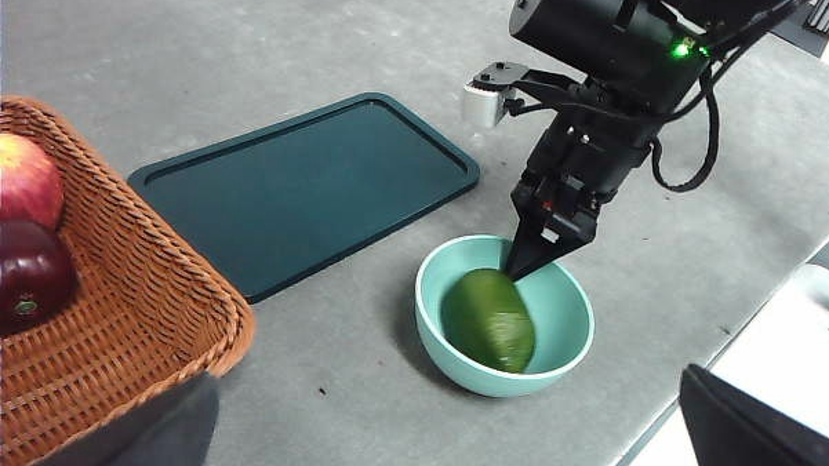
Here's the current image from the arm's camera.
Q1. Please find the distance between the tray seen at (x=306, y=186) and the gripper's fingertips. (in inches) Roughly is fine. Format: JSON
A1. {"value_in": 17}

